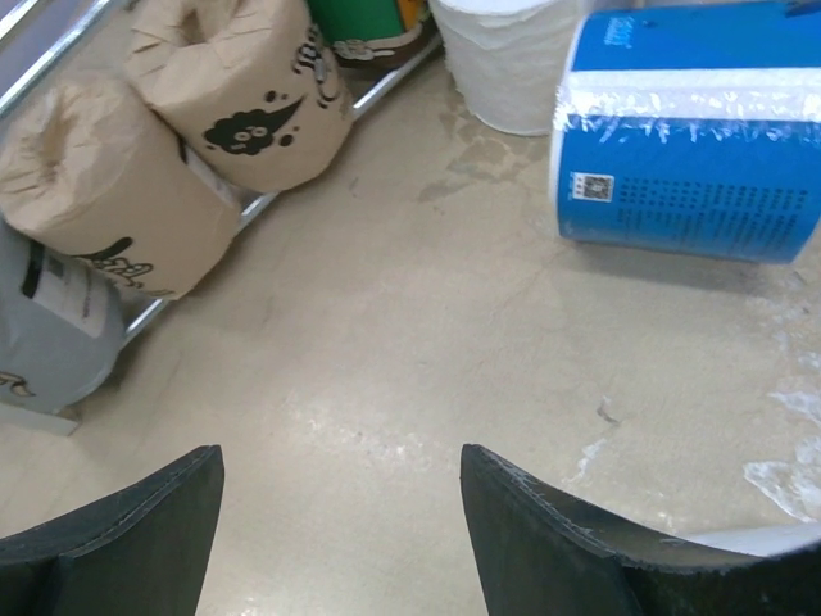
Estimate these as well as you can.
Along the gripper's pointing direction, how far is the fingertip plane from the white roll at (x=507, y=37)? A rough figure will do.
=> roughly 9 in
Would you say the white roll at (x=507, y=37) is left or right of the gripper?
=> right
